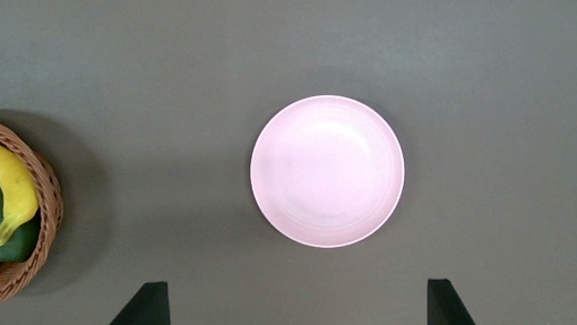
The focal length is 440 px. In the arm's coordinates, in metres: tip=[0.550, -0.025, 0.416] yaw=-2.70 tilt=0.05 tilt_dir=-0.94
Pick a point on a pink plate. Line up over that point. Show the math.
Pink plate: pixel (328, 167)
Going straight down, the gripper lands at: (319, 154)
Error right in the picture ≈ 0.012 m
Error up in the picture ≈ -0.017 m
Picture right, in the arm's axes = (cos(yaw), sin(yaw)) = (cos(-2.70), sin(-2.70)) = (-0.904, -0.427)
Picture up, in the arm's axes = (-sin(yaw), cos(yaw)) = (0.427, -0.904)
Move = error right · picture right + error up · picture up = 0.012 · (-0.904, -0.427) + (-0.017) · (0.427, -0.904) = (-0.018, 0.010) m
Target = tip + move = (0.550, -0.025) + (-0.018, 0.010) = (0.532, -0.015) m
Length of the move = √((-0.018)² + 0.010²) = 0.021 m
Lined up before moving (within 0.02 m)? 0.021 ≥ 0.02, so no
